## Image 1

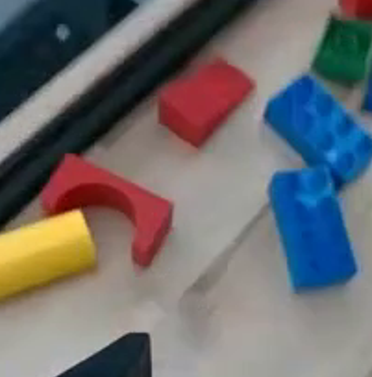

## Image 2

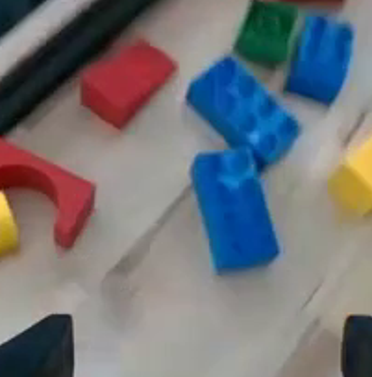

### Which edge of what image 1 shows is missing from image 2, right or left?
left

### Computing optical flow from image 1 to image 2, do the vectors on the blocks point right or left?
left

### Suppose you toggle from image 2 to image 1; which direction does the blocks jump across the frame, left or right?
right

